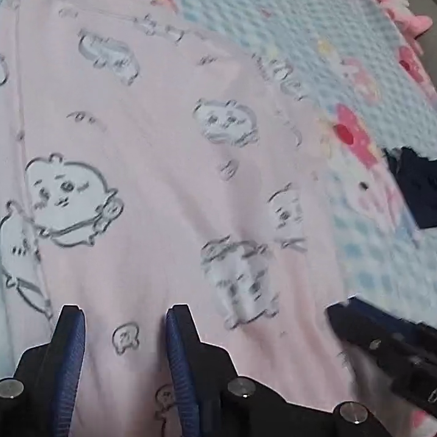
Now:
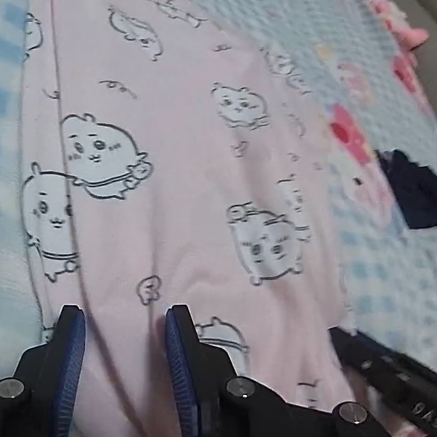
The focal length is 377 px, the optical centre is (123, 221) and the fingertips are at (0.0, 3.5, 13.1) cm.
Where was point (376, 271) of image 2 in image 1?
[382, 282]
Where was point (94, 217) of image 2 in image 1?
[62, 266]
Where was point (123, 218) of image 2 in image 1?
[92, 265]
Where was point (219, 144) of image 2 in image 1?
[200, 169]
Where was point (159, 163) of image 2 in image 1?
[131, 199]
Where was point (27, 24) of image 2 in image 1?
out of view
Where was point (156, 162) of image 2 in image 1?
[127, 199]
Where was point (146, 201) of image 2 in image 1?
[117, 239]
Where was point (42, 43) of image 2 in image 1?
[7, 80]
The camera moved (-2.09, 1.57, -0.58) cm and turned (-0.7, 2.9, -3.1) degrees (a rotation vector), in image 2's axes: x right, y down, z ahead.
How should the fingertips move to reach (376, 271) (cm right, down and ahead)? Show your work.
Match in image 1: (382, 282)
Lens distortion: large, but it mostly cancels out here
Without the rotation = (382, 282) rotated by (0.7, -2.9, 3.1) degrees = (351, 288)
Disparity in x = 351 - 376 = -25 px
Pixels from centre = 351 - 123 = 228 px
Depth = (focal length * move right - pixels from centre * move ahead) / disparity = (377 * (-2.09) - 228 * (-0.58)) / (-25) = (-787.93 - (-132.24)) / (-25) = -655.69 / (-25) = 26.2 cm
Right of the camera ≈ 21.3 cm
Down from the camera ≈ 4.2 cm
Offset = (right, down, depth) - fingertips = (21.3, 4.2, 26.2) - (0.0, 3.5, 13.1) = (21.3, 0.7, 13.1) cm
Between the fingers? no
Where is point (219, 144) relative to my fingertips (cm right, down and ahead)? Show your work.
Match in image 1: (200, 169)
Lens distortion: small
Without the rotation = (200, 169) rotated by (0.7, -2.9, 3.1) degrees = (183, 168)
Disparity in x = 183 - 219 = -36 px
Pixels from centre = 183 - 123 = 60 px
Depth = (focal length * move right - pixels from centre * move ahead) / disparity = (377 * (-2.09) - 60 * (-0.58)) / (-36) = (-787.93 - (-34.8)) / (-36) = -753.13 / (-36) = 20.9 cm
Right of the camera ≈ 5.5 cm
Down from the camera ≈ -4.5 cm
Offset = (right, down, depth) - fingertips = (5.5, -4.5, 20.9) - (0.0, 3.5, 13.1) = (5.5, -8.0, 7.8) cm
Between the fingers? no
